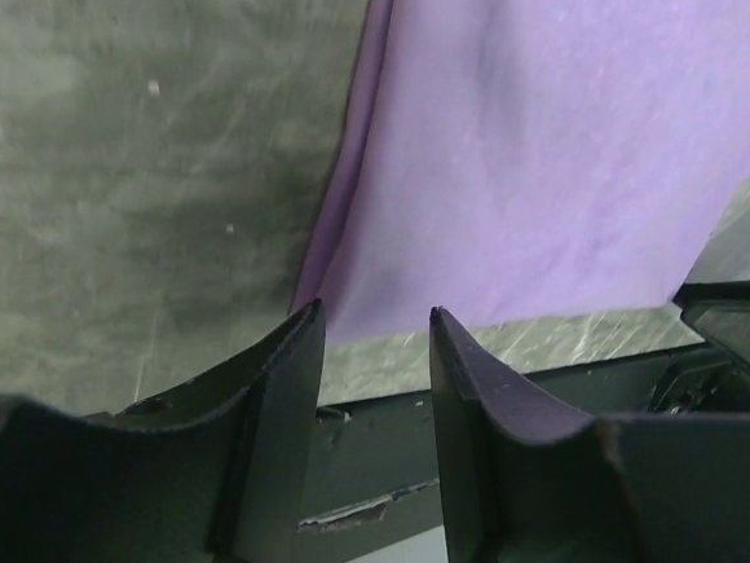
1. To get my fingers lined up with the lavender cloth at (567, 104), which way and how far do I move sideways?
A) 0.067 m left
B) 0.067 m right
B
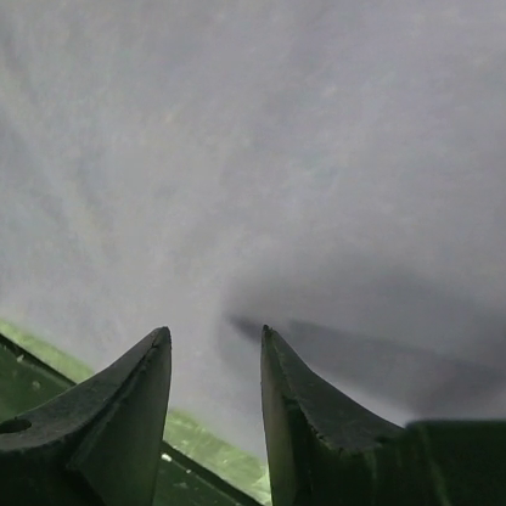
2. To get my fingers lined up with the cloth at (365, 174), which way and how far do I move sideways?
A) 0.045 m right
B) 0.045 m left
A
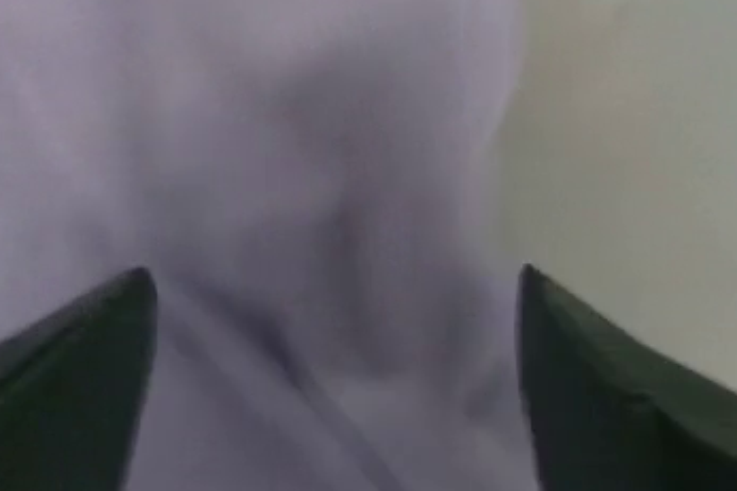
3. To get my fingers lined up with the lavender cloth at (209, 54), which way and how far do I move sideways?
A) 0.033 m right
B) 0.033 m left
B
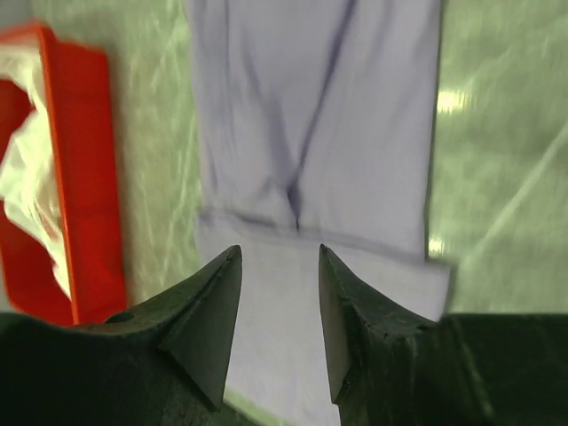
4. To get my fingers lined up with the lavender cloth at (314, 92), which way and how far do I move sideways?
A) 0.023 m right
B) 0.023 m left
A
